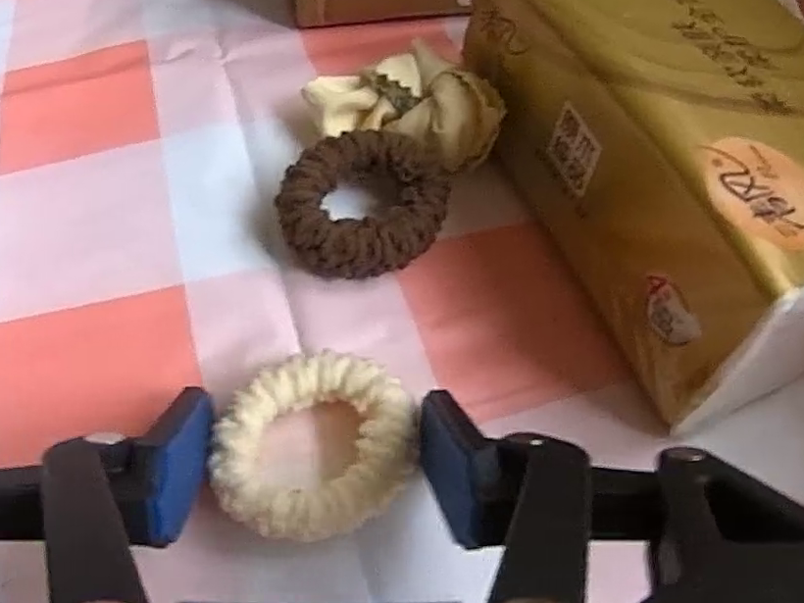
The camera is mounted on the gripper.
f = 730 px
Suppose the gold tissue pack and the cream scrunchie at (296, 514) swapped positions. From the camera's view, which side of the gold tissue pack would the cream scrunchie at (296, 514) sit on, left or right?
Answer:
Right.
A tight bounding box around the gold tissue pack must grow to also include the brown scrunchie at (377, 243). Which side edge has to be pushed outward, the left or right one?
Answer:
Left.
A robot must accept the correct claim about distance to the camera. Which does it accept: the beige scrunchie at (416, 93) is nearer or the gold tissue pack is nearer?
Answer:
The gold tissue pack is nearer.
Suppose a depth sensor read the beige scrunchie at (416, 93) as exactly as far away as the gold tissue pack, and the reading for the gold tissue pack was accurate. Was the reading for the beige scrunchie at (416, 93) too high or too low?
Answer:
Too low.
